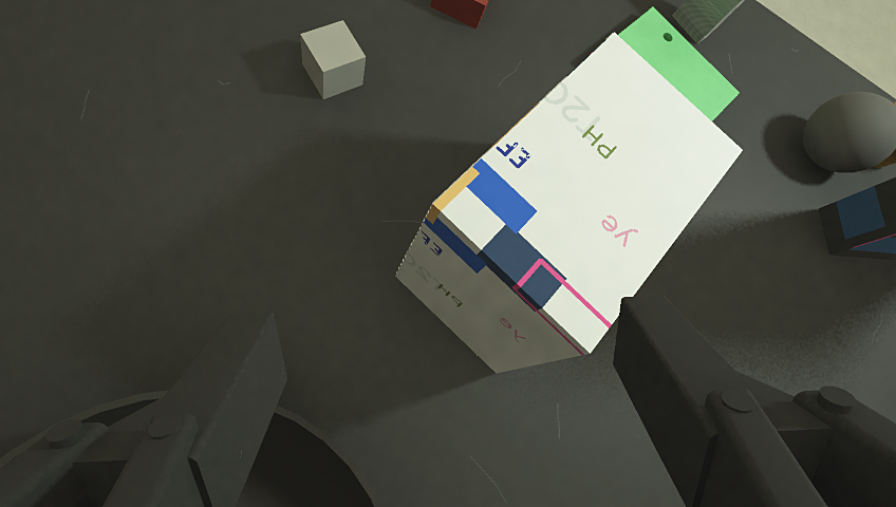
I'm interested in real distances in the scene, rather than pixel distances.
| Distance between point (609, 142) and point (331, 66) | 16.4 cm |
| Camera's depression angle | 69 deg |
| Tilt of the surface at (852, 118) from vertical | 40 deg |
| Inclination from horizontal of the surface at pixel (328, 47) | 0 deg |
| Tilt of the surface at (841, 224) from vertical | 0 deg |
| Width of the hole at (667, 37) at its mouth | 0.8 cm |
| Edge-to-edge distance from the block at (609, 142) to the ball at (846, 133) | 16.8 cm |
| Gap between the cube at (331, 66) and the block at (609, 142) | 10.0 cm |
